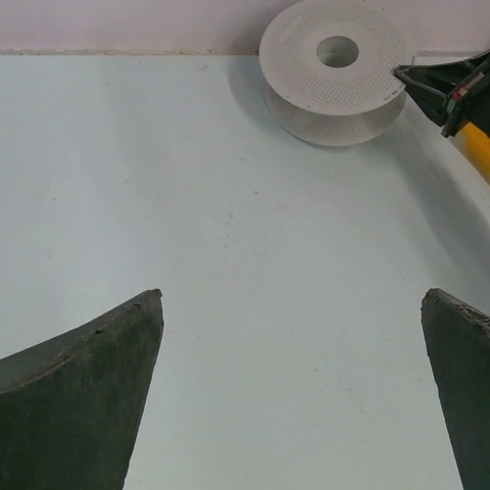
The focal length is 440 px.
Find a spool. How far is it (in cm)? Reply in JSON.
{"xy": [334, 45], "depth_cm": 58.8}
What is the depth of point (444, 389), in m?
0.13
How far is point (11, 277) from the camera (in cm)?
39.8
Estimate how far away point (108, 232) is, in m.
0.45
